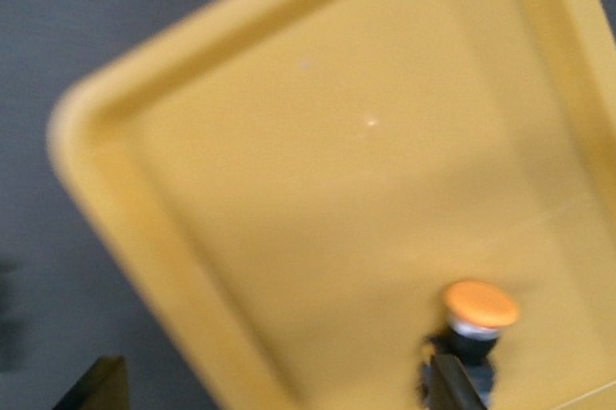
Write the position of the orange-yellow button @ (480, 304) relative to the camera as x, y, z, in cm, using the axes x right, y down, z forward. 9.7, 6.1, 28.1
